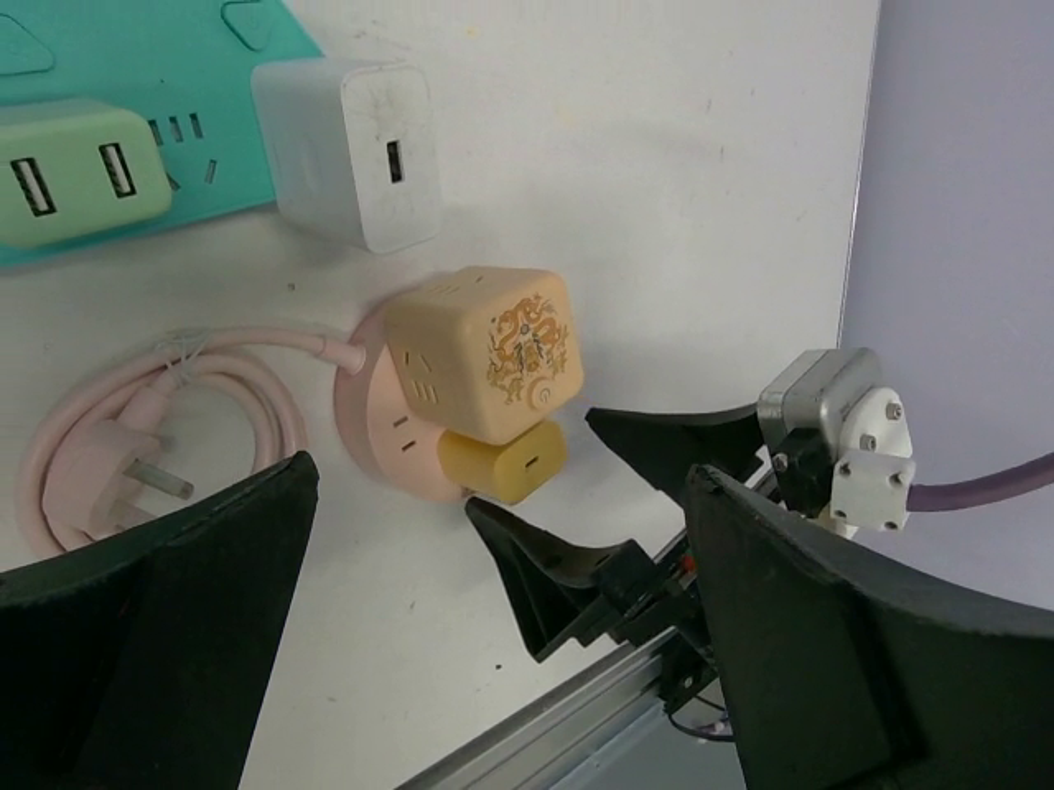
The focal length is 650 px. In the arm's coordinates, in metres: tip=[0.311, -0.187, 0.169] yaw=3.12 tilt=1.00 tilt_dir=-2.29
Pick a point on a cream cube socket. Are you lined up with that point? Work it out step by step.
Cream cube socket: at (485, 338)
Spot straight below the gripper: (233, 390)
Error right in the picture ≈ 0.058 m
Error up in the picture ≈ 0.024 m
Picture right, in the arm's axes = (cos(yaw), sin(yaw)) = (cos(3.12), sin(3.12)) = (-1.000, 0.022)
Picture up, in the arm's axes = (-sin(yaw), cos(yaw)) = (-0.022, -1.000)
Move = error right · picture right + error up · picture up = 0.058 · (-1.000, 0.022) + 0.024 · (-0.022, -1.000) = (-0.059, -0.023) m
New position = tip + move = (0.311, -0.187) + (-0.059, -0.023) = (0.252, -0.210) m
Length of the move = √((-0.059)² + (-0.023)²) = 0.063 m
Lined up (within 0.02 m)? 0.063 ≥ 0.02, so no
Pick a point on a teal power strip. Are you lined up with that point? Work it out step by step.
Teal power strip: at (173, 61)
Spot straight below the gripper: (233, 390)
Error right in the picture ≈ -0.026 m
Error up in the picture ≈ 0.109 m
Picture right, in the arm's axes = (cos(yaw), sin(yaw)) = (cos(3.12), sin(3.12)) = (-1.000, 0.022)
Picture up, in the arm's axes = (-sin(yaw), cos(yaw)) = (-0.022, -1.000)
Move = error right · picture right + error up · picture up = -0.026 · (-1.000, 0.022) + 0.109 · (-0.022, -1.000) = (0.024, -0.110) m
New position = tip + move = (0.311, -0.187) + (0.024, -0.110) = (0.335, -0.297) m
Length of the move = √(0.024² + (-0.110)²) = 0.113 m
Lined up (within 0.02 m)? 0.113 ≥ 0.02, so no
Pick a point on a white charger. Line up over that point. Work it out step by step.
White charger: at (346, 124)
Spot straight below the gripper: (233, 390)
Error right in the picture ≈ 0.002 m
Error up in the picture ≈ 0.088 m
Picture right, in the arm's axes = (cos(yaw), sin(yaw)) = (cos(3.12), sin(3.12)) = (-1.000, 0.022)
Picture up, in the arm's axes = (-sin(yaw), cos(yaw)) = (-0.022, -1.000)
Move = error right · picture right + error up · picture up = 0.002 · (-1.000, 0.022) + 0.088 · (-0.022, -1.000) = (-0.004, -0.088) m
New position = tip + move = (0.311, -0.187) + (-0.004, -0.088) = (0.307, -0.275) m
Length of the move = √((-0.004)² + (-0.088)²) = 0.088 m
Lined up before moving (within 0.02 m)? 0.088 ≥ 0.02, so no
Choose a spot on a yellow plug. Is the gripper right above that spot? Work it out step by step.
Yellow plug: at (506, 473)
Spot straight below the gripper: (233, 390)
Error right in the picture ≈ 0.088 m
Error up in the picture ≈ -0.037 m
Picture right, in the arm's axes = (cos(yaw), sin(yaw)) = (cos(3.12), sin(3.12)) = (-1.000, 0.022)
Picture up, in the arm's axes = (-sin(yaw), cos(yaw)) = (-0.022, -1.000)
Move = error right · picture right + error up · picture up = 0.088 · (-1.000, 0.022) + (-0.037) · (-0.022, -1.000) = (-0.087, 0.039) m
New position = tip + move = (0.311, -0.187) + (-0.087, 0.039) = (0.224, -0.148) m
Length of the move = √((-0.087)² + 0.039²) = 0.095 m
Lined up (within 0.02 m)? 0.095 ≥ 0.02, so no
